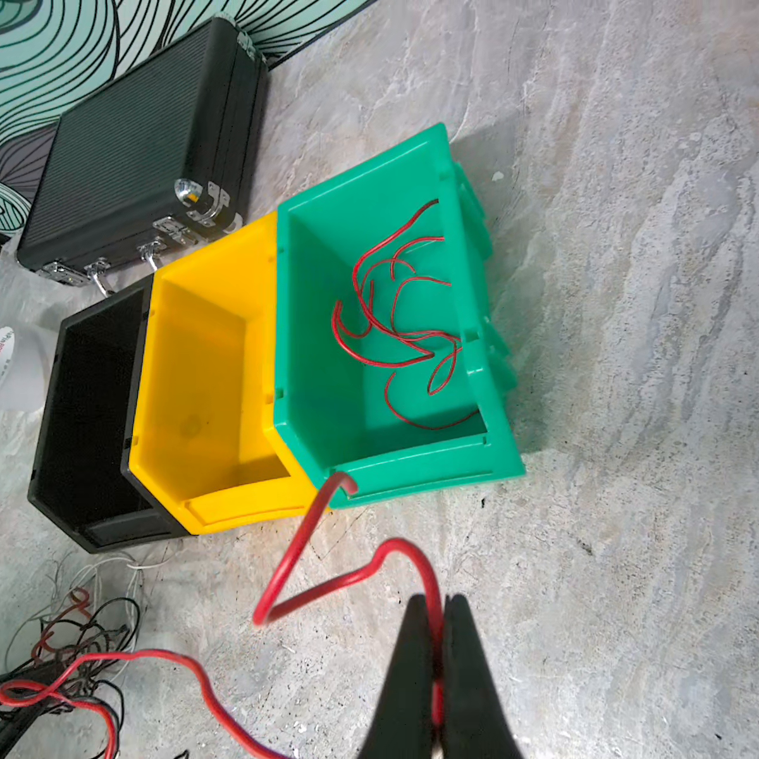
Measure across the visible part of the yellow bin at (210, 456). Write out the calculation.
Real span ≈ 18.2 cm
Edges: (188, 256), (227, 529)
Span in pixels = √((227 - 188)² + (529 - 256)²) = 276 px
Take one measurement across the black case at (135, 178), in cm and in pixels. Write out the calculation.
Real span ≈ 32.3 cm
Edges: (17, 254), (265, 96)
Span in pixels = √((265 - 17)² + (254 - 96)²) = 294 px
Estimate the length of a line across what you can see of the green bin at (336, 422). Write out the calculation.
Real span ≈ 18.1 cm
Edges: (352, 169), (411, 494)
Span in pixels = √((411 - 352)² + (494 - 169)²) = 330 px
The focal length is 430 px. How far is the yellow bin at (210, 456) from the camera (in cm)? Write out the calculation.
Distance from the camera = focal length · real span / span in pixels = 430 · 18.2 / 276 = 28.4 cm
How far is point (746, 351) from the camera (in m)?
0.215
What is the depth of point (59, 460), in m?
0.332
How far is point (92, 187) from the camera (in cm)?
44.1
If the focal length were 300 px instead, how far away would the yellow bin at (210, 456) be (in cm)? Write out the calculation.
Distance from the camera = focal length · real span / span in pixels = 300 · 18.2 / 276 = 19.8 cm
